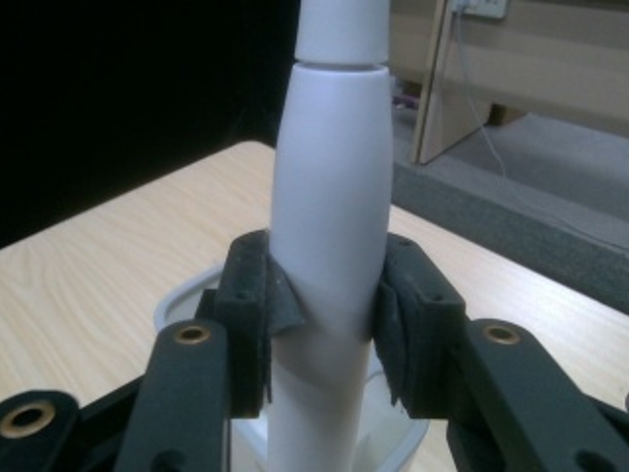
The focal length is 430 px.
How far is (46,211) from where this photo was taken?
853 mm

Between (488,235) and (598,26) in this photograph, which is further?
(488,235)

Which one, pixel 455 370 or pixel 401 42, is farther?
pixel 401 42

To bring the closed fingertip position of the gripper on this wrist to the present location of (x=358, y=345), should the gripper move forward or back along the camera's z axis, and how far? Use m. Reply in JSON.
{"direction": "back", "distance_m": 0.017}

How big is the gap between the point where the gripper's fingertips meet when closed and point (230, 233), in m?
0.362

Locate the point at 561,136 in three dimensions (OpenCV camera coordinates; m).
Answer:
(1.168, -0.473, 2.124)

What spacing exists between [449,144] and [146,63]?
143.6 centimetres

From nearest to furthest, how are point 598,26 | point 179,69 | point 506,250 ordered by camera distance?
point 179,69, point 598,26, point 506,250

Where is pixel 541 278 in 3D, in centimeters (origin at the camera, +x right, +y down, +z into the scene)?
(21.2, 4.0, 41.9)

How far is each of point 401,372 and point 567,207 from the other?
1.858 m

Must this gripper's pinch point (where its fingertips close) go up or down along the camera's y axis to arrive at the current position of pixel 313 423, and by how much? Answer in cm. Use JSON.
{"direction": "down", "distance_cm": 3.9}

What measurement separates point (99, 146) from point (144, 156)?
12.7 centimetres

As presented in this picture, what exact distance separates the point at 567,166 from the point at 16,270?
206.9cm

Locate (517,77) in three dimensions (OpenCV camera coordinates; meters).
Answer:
(0.680, -0.533, 1.489)

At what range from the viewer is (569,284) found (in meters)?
1.554

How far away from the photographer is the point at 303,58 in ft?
0.253

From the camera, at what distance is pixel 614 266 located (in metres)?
1.492

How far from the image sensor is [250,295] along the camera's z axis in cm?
7.3

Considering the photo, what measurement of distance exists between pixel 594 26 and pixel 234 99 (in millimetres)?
1066

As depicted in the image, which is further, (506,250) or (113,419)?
(506,250)

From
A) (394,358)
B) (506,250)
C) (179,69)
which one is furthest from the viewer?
(506,250)

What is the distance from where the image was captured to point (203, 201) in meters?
0.508

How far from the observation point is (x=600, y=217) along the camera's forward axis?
1.644m

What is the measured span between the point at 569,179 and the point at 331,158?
2049mm

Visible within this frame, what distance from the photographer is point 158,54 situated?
3.125 ft

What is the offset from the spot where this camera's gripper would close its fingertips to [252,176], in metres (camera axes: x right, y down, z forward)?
(-0.081, -0.085, 0.441)

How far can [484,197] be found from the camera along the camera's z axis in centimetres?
172.4
